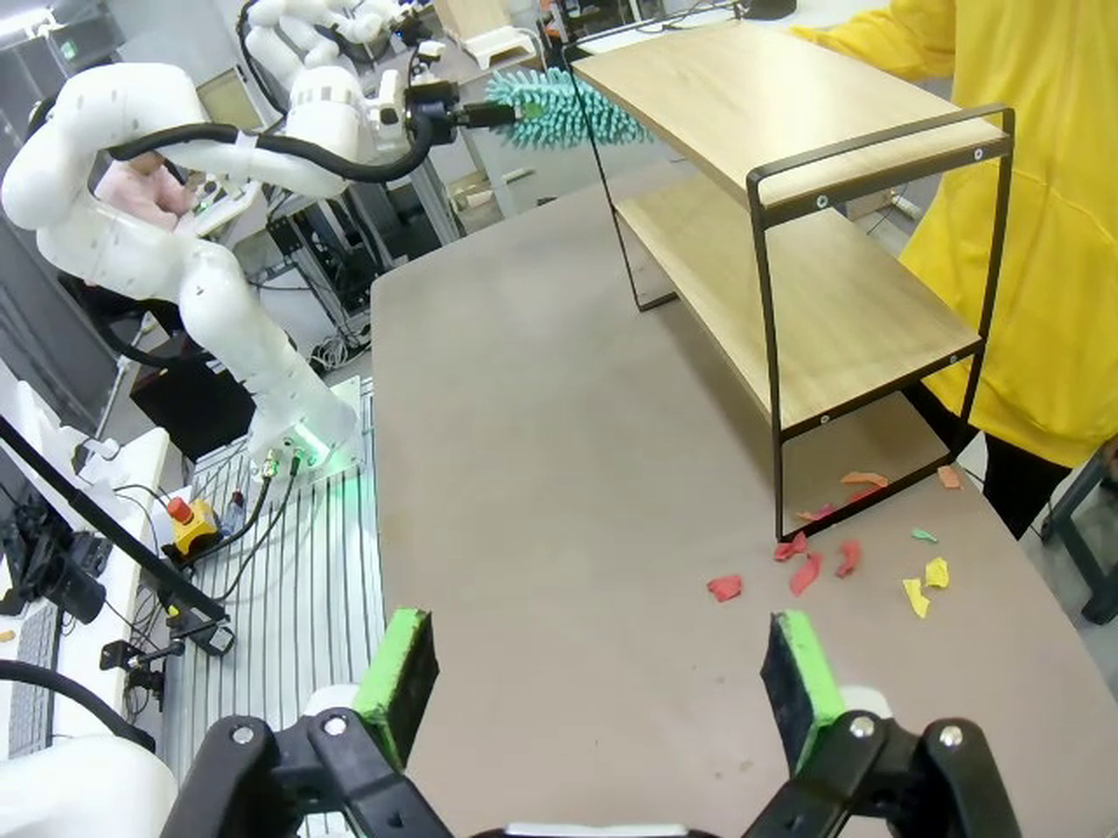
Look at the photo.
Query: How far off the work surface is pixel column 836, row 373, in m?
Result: Its height is 0.160 metres.
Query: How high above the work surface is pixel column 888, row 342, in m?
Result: Its height is 0.159 metres.
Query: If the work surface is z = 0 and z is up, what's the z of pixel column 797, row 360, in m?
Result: Its height is 0.161 metres.
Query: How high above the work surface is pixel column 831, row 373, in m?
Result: It's 0.160 metres up.
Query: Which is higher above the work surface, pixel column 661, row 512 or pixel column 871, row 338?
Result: Pixel column 871, row 338 is higher.
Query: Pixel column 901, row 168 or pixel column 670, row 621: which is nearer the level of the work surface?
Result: It's pixel column 670, row 621.
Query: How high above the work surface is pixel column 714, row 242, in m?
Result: Its height is 0.161 metres.
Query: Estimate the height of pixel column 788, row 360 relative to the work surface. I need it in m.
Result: Its height is 0.160 metres.
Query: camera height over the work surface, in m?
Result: It's 0.519 metres up.
